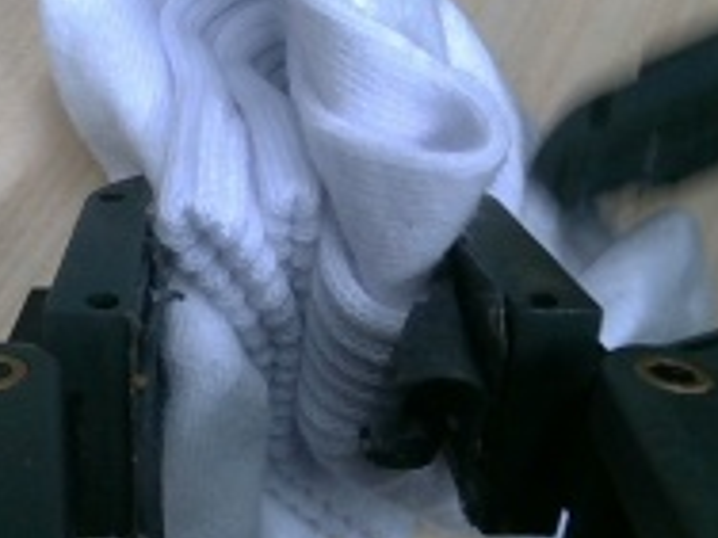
Question: What depth does the camera see the point at (x=334, y=364) at? A rough figure will do. Tell me briefly.
Answer: Depth: 3 inches.

Question: For this image, is the camera closer to the point at (x=200, y=154) or not, when compared with the point at (x=55, y=536)? Write 1 for yes and 0 for no.
Answer: 0

Question: Compute the depth of the bunched white sock located at (x=318, y=150) in camera coordinates. A rough figure will do. Answer in a sentence.
Answer: I'd say 3 inches.

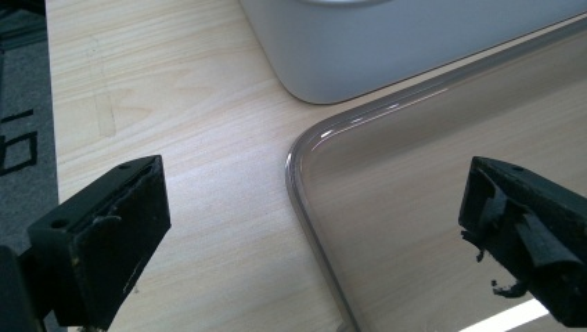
Question: What depth does the camera see the table located at (x=172, y=90) at? A rough figure will do. Tell me briefly.
Answer: Depth: 8 inches.

Question: For this image, is the camera closer to the point at (x=164, y=83) or not, when compared with the point at (x=314, y=260)? Write 1 for yes and 0 for no.
Answer: 0

Question: Compute the depth of the point at (x=223, y=256) in camera coordinates. A rough figure will do. Answer in a sentence.
Answer: I'd say 6 inches.

